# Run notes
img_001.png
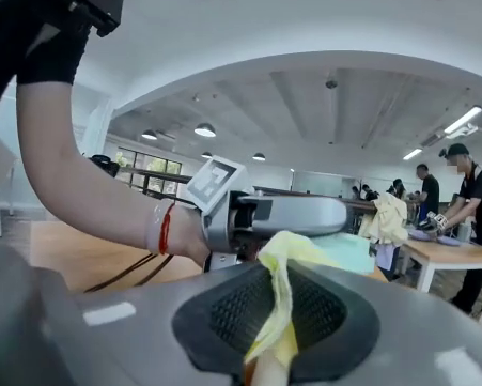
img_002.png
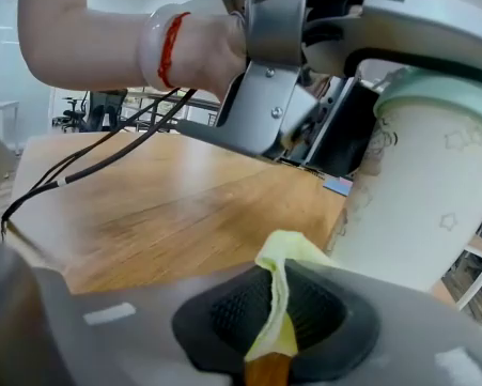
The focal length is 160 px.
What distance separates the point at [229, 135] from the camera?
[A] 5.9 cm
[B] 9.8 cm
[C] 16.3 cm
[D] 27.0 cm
[B] 9.8 cm
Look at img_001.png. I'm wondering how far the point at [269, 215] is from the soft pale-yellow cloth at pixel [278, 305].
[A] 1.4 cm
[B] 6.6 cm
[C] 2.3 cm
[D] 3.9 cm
[B] 6.6 cm
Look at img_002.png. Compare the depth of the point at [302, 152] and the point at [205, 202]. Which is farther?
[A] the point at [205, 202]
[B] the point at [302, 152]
[A] the point at [205, 202]
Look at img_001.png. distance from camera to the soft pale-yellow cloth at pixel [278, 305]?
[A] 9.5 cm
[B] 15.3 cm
[A] 9.5 cm
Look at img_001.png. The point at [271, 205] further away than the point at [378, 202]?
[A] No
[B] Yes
[A] No
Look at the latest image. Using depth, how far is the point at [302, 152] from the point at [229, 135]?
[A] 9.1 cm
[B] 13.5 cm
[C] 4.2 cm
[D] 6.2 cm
[D] 6.2 cm
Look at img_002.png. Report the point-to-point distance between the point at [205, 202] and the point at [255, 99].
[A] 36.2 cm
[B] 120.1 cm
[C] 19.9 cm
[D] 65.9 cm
[C] 19.9 cm
